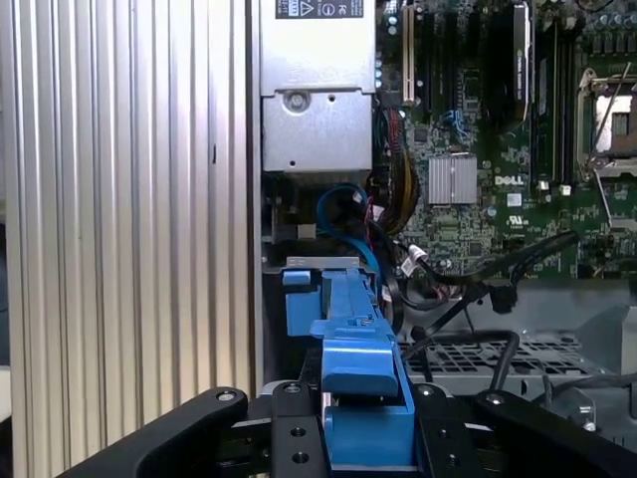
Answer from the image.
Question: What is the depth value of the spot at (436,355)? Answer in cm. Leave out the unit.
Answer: 33.8

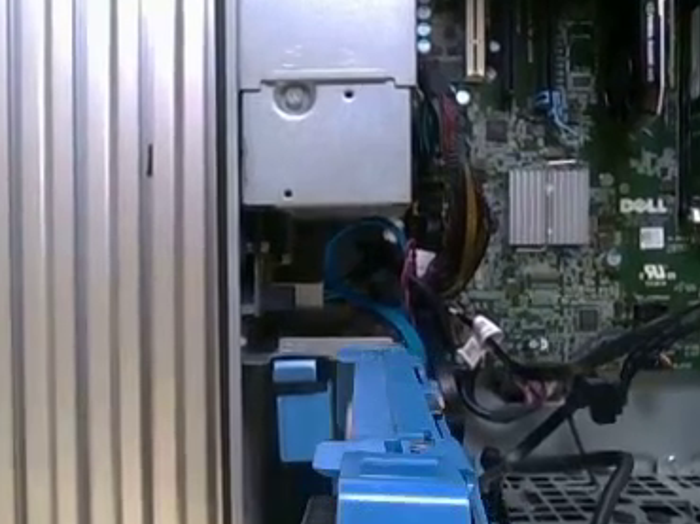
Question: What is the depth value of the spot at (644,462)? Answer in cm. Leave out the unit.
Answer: 43.6

